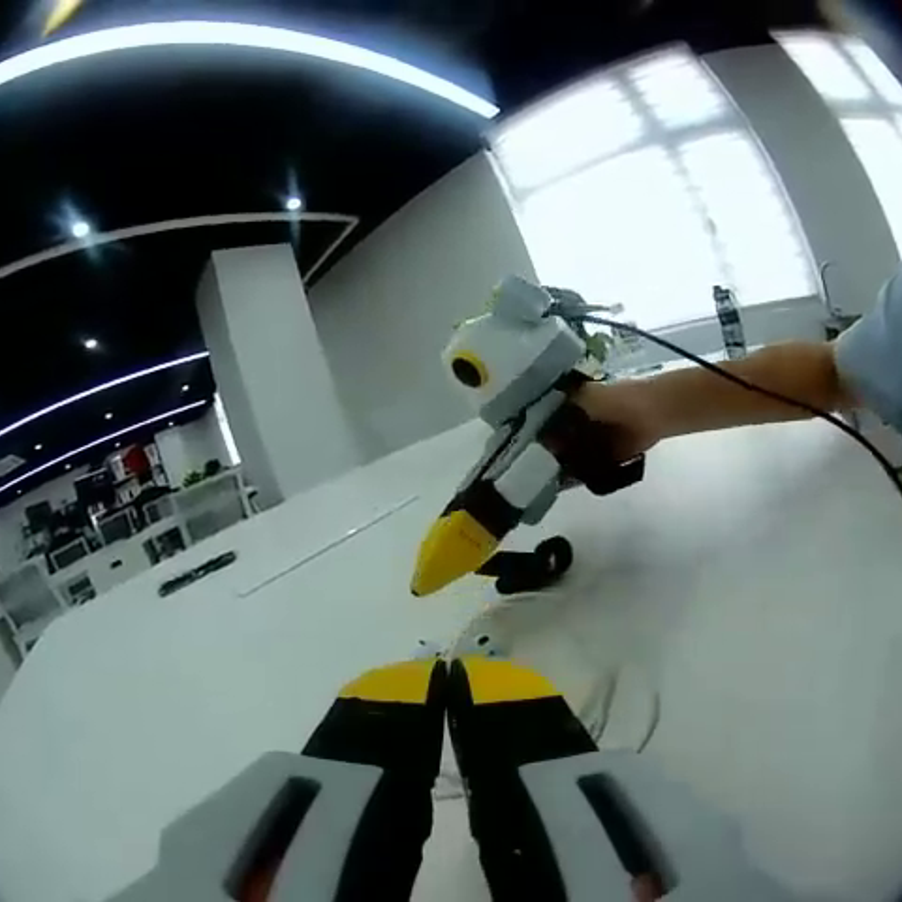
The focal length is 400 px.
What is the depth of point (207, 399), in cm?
431.5
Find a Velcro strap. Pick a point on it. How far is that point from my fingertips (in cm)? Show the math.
Where the fingertips would meet: pixel (433, 628), depth ≈ 12.4 cm
Velcro strap: pixel (534, 560), depth ≈ 24.8 cm
Ahead = object depth - fingertip depth = 24.8 - 12.4 = 12.4 cm
Right of the fingertips ≈ 6.3 cm
Down from the fingertips ≈ 0.5 cm
Distance = √(ahead² + right² + down²) = √(12.4² + 6.3² + 0.5²) = 13.9 cm
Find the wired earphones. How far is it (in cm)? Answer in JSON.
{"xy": [606, 692], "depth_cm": 13.3}
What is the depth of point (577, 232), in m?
1.93
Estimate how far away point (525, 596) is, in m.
0.23
